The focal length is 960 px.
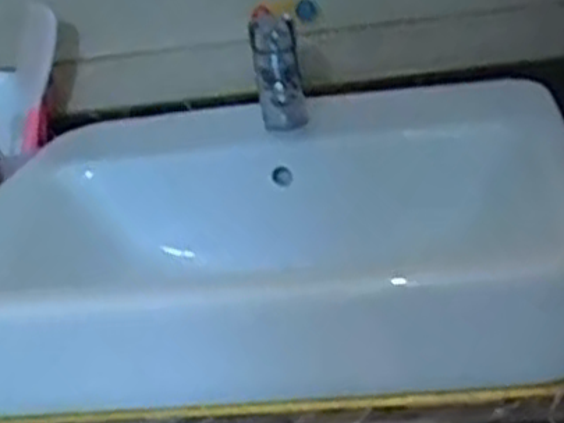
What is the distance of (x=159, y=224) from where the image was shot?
3.263 feet

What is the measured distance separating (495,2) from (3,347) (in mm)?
714

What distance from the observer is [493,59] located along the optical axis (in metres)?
1.00

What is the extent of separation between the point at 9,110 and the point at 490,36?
553 mm

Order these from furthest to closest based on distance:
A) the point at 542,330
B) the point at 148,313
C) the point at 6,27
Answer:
the point at 6,27
the point at 148,313
the point at 542,330

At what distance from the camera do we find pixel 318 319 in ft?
2.49

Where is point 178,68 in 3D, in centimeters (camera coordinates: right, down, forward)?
(-13.7, -19.0, 128.5)

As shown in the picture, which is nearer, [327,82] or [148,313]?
[148,313]

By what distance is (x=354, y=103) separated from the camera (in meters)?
0.98

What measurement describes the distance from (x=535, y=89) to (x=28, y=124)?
549 millimetres

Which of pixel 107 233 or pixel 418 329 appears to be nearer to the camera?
pixel 418 329

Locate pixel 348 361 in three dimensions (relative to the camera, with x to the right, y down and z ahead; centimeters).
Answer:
(5.4, 12.1, 77.4)

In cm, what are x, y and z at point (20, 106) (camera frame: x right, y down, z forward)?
(-29.5, -11.9, 109.9)

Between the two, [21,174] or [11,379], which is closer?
[11,379]

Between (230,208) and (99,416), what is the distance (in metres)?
0.31

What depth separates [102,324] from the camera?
29.99 inches

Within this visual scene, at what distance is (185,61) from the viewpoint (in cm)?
126.7

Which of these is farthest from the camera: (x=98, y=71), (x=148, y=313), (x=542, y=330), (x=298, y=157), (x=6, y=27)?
(x=98, y=71)

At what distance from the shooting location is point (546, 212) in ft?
2.32

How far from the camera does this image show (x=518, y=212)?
73.9 centimetres

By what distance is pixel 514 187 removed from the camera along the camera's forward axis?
29.60 inches

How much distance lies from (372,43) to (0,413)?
22.67 inches

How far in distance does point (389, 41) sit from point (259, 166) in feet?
0.74
